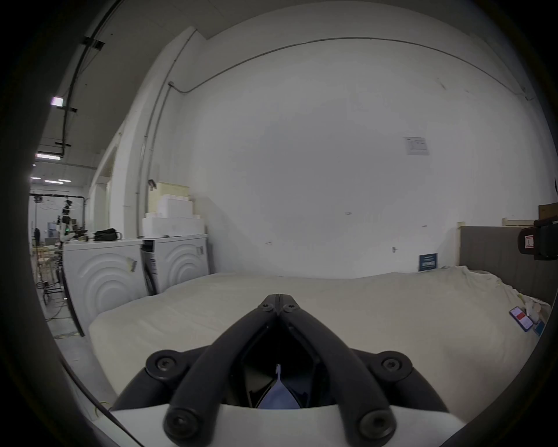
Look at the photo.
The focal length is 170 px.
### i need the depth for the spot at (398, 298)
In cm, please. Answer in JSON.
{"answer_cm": 60.8}

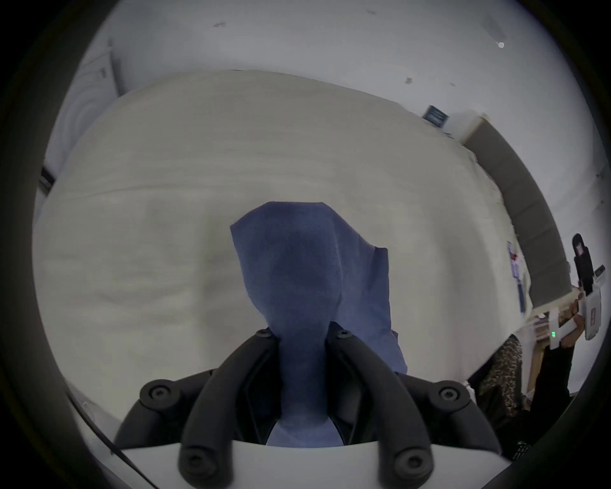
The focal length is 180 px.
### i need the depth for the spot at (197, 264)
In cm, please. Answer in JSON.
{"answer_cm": 20.9}

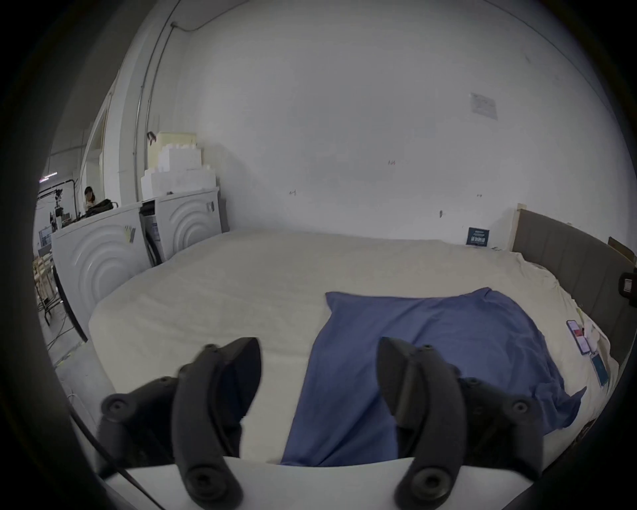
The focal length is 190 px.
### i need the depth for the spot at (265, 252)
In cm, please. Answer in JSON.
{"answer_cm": 85.5}

